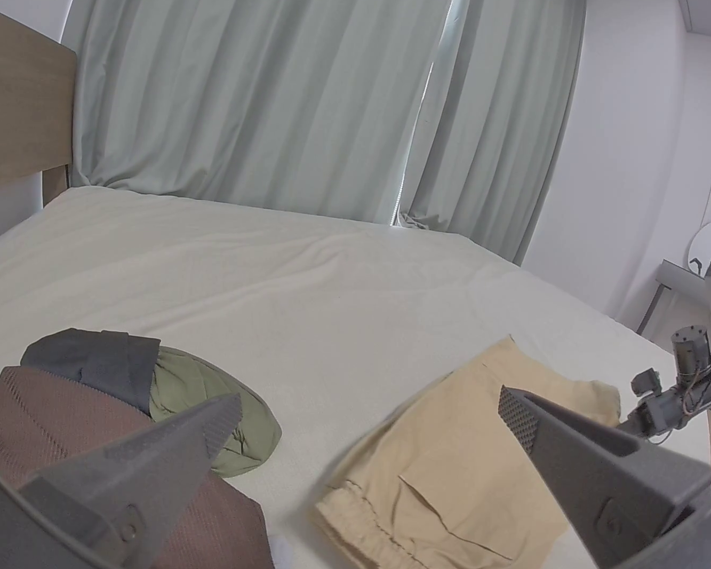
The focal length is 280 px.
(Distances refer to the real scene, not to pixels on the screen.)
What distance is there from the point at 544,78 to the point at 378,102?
133.6 centimetres

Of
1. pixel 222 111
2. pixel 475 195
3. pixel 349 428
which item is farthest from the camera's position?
pixel 475 195

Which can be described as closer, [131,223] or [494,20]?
[131,223]

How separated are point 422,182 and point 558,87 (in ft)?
4.570

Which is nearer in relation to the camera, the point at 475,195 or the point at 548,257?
the point at 475,195

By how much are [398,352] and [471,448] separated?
189 mm

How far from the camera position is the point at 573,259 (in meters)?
1.722

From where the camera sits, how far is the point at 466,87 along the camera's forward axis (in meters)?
1.146

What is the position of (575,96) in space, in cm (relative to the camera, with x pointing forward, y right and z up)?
(146.0, 170.9, 141.6)

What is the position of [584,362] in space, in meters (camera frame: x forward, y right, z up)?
(0.512, 0.523, -0.193)

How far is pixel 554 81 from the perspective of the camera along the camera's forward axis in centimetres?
136.9

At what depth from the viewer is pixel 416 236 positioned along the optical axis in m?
1.295

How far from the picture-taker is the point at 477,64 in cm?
109.3

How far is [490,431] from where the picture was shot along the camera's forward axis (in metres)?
0.297

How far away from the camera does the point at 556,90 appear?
1406 millimetres

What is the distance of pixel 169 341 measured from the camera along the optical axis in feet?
1.028

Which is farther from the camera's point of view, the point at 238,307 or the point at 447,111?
the point at 447,111

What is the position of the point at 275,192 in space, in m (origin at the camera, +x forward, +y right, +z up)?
(1.108, -0.342, 0.383)

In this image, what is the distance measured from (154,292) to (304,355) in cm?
26.3

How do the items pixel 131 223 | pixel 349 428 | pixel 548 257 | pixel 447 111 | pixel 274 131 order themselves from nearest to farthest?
pixel 349 428, pixel 131 223, pixel 274 131, pixel 447 111, pixel 548 257

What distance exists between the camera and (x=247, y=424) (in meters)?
0.229

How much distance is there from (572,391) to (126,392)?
613mm

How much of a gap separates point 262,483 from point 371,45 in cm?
138.4
